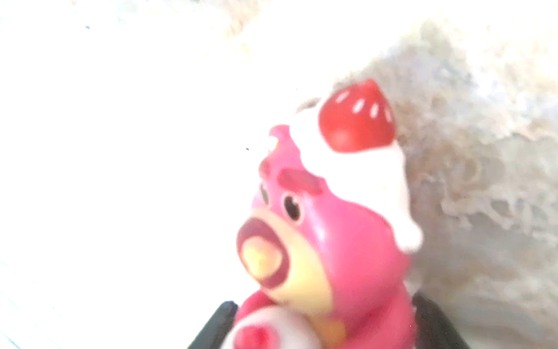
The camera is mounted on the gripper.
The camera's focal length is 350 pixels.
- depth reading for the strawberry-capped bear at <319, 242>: 6.0 cm.
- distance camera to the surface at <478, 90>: 6.6 cm.
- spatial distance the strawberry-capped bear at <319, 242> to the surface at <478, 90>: 4.3 cm.
